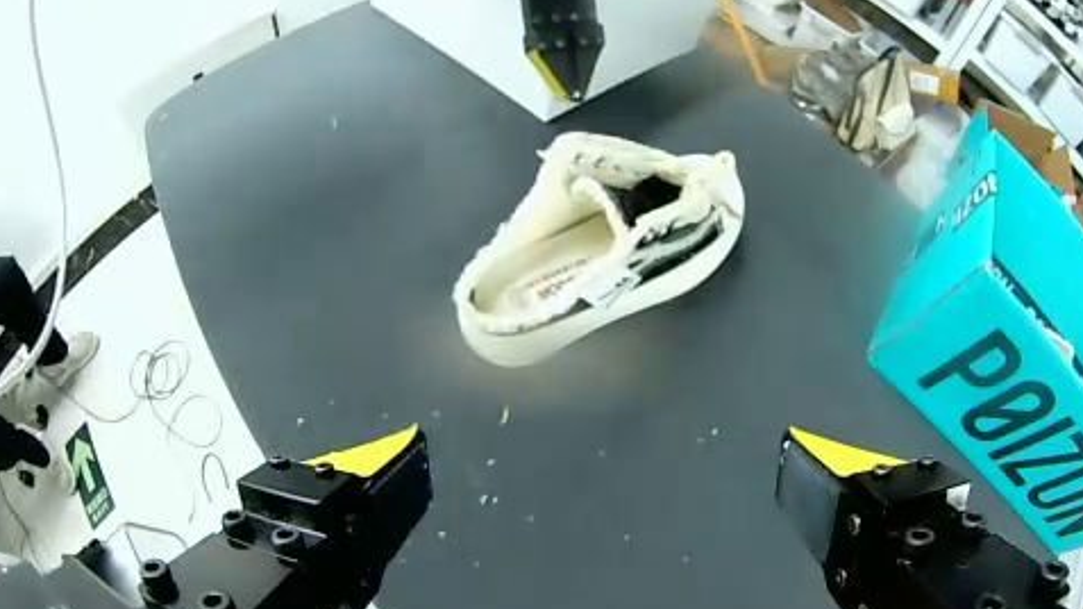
Sliding the shoebox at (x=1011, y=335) straight sideways out of the frame, which way is the shorter trip, right or left? Right
Would turning the camera right swing it away from or toward the shoebox? Toward
